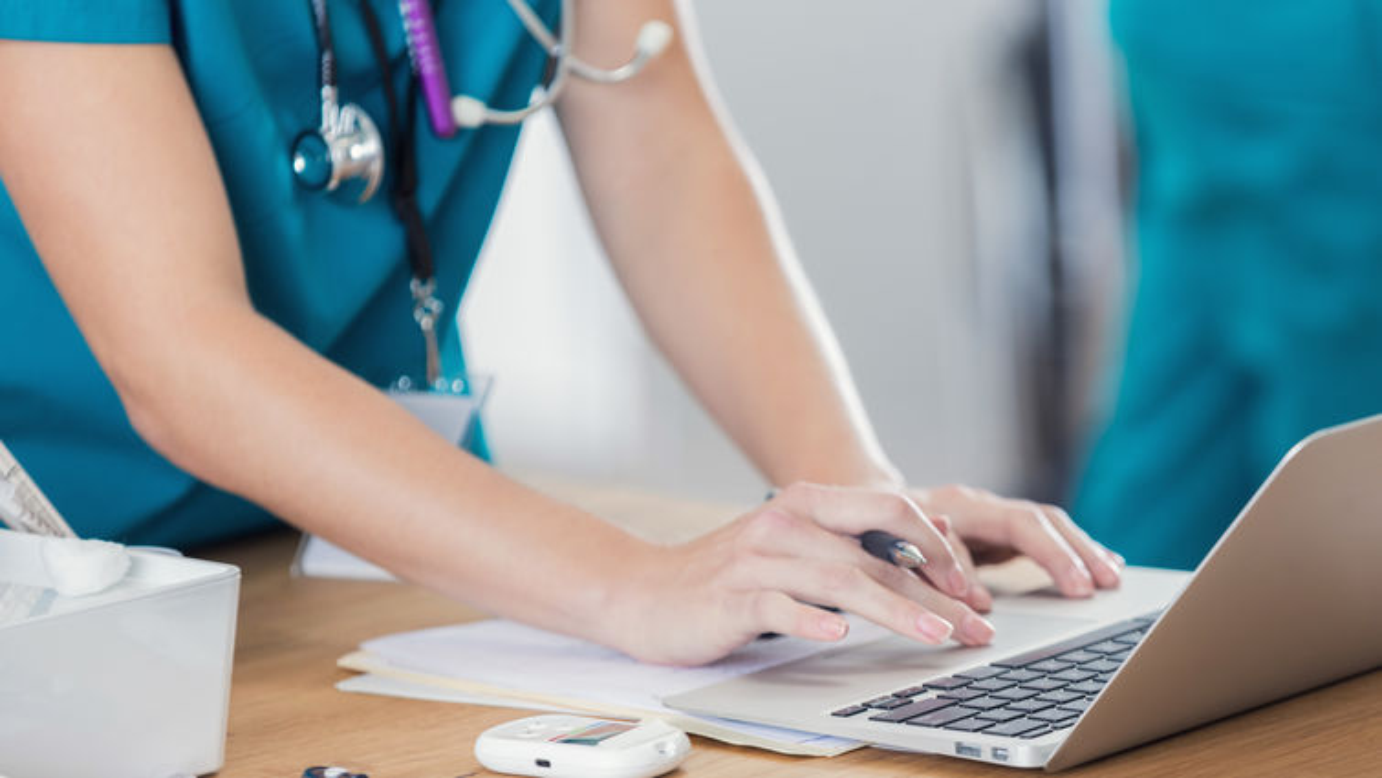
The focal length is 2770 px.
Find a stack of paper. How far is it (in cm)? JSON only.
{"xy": [575, 678], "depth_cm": 138.7}
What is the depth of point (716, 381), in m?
1.808
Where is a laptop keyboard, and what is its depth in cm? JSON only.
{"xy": [1014, 687], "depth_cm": 129.8}
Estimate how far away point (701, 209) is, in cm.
184.3
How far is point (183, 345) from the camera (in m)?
1.467
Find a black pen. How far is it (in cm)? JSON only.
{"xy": [885, 546], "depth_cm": 138.3}
